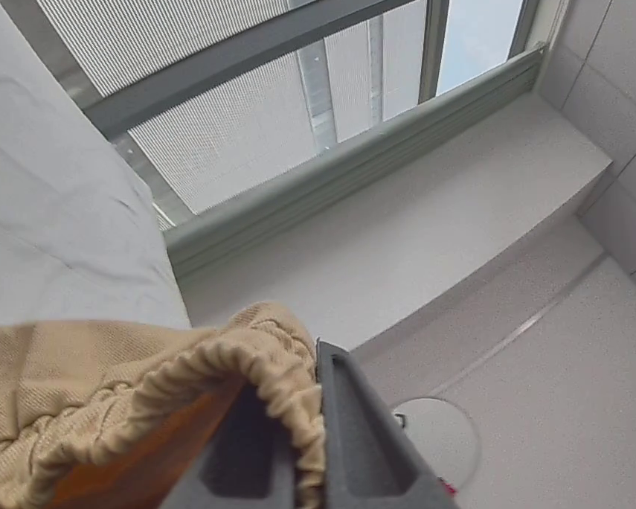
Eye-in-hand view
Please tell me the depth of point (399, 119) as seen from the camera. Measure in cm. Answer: 199.8 cm
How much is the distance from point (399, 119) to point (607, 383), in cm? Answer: 247.0 cm
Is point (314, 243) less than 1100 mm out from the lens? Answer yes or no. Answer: No
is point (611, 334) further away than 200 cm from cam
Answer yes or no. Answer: Yes
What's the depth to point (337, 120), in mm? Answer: 1892 mm
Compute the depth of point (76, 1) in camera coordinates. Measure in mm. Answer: 889 mm
